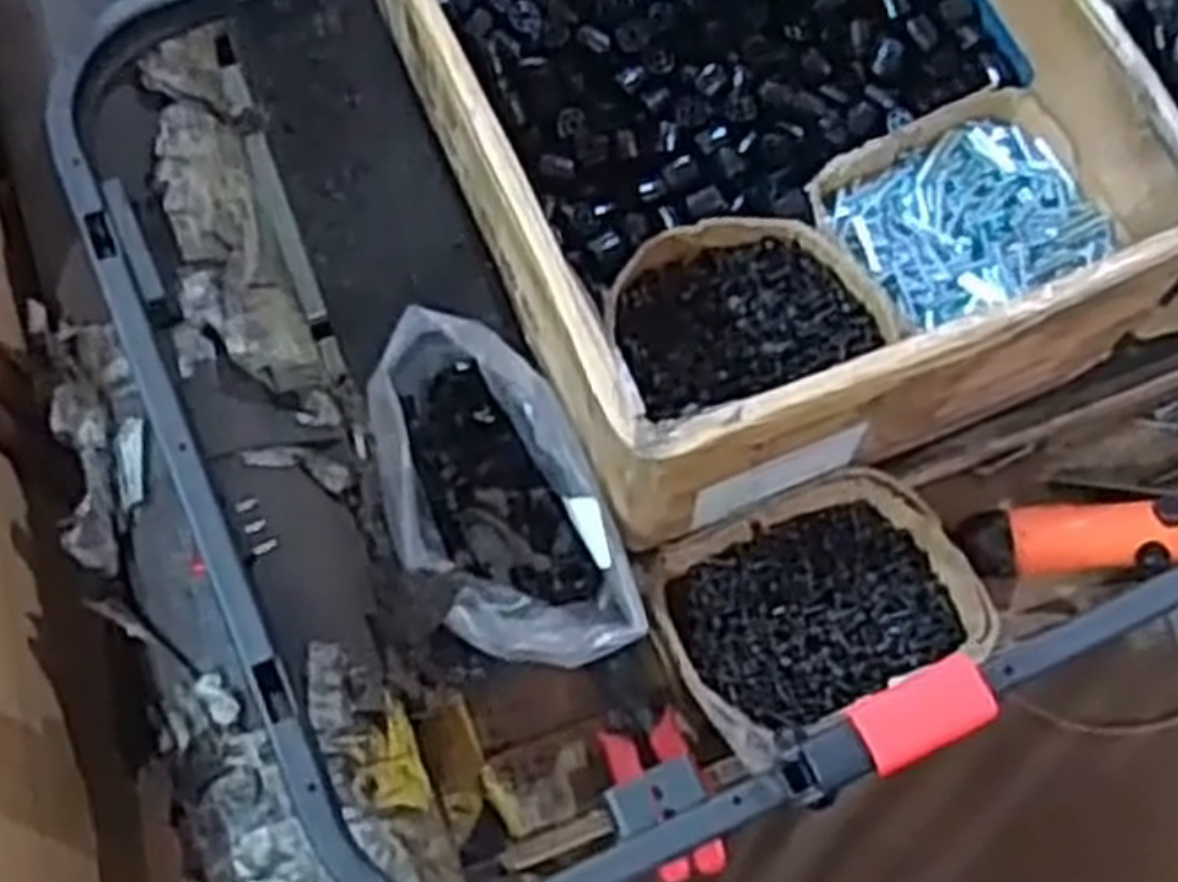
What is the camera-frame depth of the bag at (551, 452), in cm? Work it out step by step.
Opposite edges: (413, 305), (567, 670)
Physical span across the view ≈ 22.7 cm
Span in pixels = sqrt((567 - 413)^2 + (670 - 305)^2) = 396 px
Focal length ≈ 1360 px
Distance = focal length * physical span / span in pixels = 1360 * 22.7 / 396 = 78.0 cm
